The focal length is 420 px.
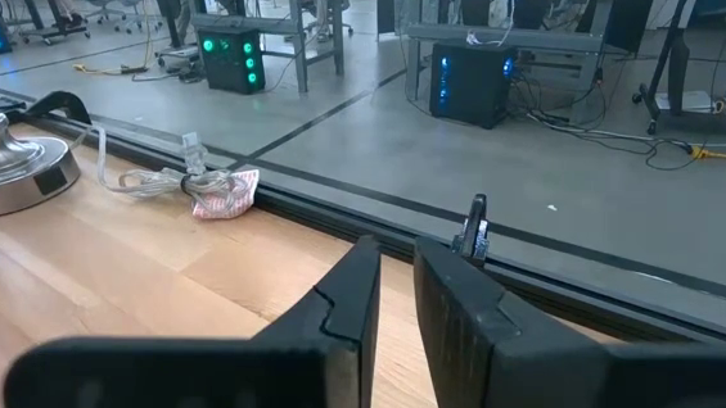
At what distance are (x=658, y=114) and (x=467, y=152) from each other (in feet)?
3.735

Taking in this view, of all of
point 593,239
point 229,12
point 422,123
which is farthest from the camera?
point 229,12

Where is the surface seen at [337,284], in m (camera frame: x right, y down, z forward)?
(-0.005, 0.015, 0.078)

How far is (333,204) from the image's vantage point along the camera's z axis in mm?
392

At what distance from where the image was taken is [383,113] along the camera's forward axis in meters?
2.641

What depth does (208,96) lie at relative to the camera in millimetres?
2975

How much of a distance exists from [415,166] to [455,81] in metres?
0.764

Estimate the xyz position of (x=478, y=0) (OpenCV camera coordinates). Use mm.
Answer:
(688, -1215, 2471)

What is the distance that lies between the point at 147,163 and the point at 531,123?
2.371 m

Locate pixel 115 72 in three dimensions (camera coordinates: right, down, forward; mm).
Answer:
(-2077, -1103, 3433)

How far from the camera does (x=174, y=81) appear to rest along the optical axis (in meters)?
3.328

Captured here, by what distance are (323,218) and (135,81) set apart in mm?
3612

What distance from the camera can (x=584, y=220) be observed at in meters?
1.636

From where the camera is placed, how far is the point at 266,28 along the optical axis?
2951 mm

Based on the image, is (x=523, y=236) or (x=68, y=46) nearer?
(x=523, y=236)

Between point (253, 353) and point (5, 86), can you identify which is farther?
point (5, 86)

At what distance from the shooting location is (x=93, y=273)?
336 millimetres

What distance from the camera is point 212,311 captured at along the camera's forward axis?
0.300m

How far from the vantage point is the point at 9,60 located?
379.2cm

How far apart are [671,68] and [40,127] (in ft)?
9.026

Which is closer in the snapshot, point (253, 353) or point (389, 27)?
point (253, 353)

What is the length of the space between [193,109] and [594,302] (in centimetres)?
287.1

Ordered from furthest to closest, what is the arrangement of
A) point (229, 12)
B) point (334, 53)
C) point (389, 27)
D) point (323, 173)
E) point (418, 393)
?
point (389, 27), point (334, 53), point (229, 12), point (323, 173), point (418, 393)
